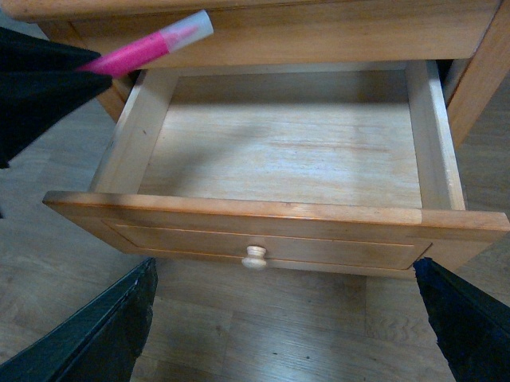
Query: How far sideways must you move the gripper to be aligned with the marker?
Result: left by 7.4 centimetres
Query: How far does the drawer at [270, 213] sit from the gripper fingertips?
Result: 13.8 centimetres
Query: How far up or down in the gripper frame must the TCP shift to be aligned with the marker?
Result: up by 5.0 centimetres
